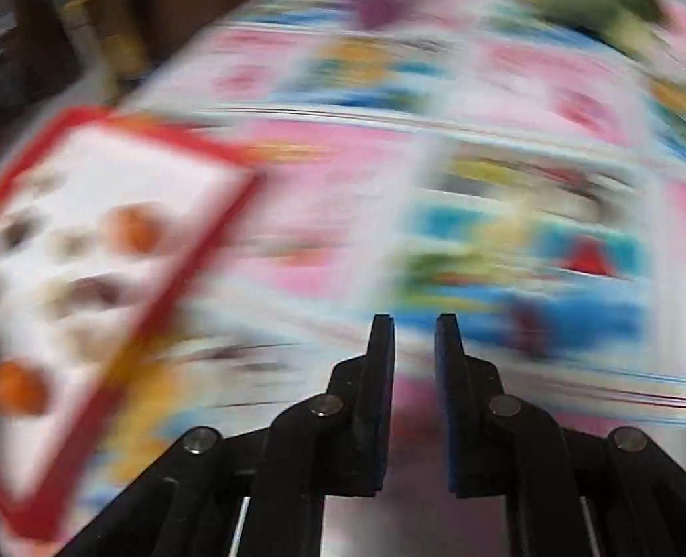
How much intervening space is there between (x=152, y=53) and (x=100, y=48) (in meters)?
0.360

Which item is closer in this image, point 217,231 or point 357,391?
point 357,391

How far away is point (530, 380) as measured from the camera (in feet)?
0.492

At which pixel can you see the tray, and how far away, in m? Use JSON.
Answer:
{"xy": [84, 254], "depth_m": 0.234}

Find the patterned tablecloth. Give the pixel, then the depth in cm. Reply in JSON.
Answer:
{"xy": [548, 201], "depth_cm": 19.5}

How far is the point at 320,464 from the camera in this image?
0.069m

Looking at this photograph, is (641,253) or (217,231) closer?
(641,253)

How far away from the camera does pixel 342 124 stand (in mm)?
264

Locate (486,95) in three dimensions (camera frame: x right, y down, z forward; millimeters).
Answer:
(99, -129, 255)

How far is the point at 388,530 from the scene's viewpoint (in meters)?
0.131

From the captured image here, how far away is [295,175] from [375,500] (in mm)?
186

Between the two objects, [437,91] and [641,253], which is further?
[437,91]

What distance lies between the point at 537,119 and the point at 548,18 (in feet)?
0.582

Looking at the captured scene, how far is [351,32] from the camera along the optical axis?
13.95 inches

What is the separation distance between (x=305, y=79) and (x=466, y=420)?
309mm

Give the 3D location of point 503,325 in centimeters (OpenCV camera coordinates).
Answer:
(6.8, 2.1, 16.6)

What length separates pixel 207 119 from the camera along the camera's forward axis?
306mm

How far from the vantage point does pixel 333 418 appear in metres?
0.077

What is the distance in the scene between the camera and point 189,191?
0.249 m
